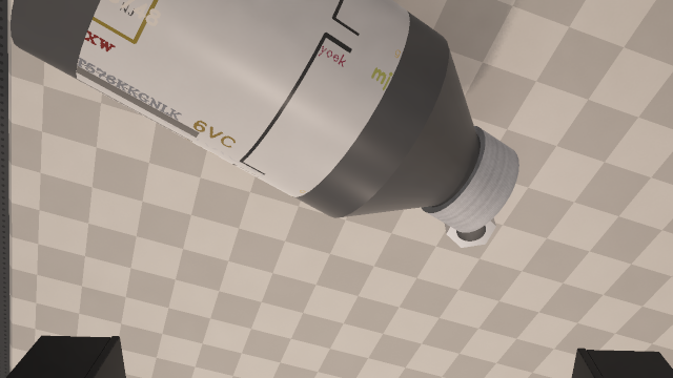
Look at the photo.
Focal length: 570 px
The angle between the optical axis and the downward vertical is 36°.
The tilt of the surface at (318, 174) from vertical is 78°.
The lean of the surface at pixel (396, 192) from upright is 56°.
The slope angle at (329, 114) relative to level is 18°.
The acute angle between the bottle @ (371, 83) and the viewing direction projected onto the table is 60°.
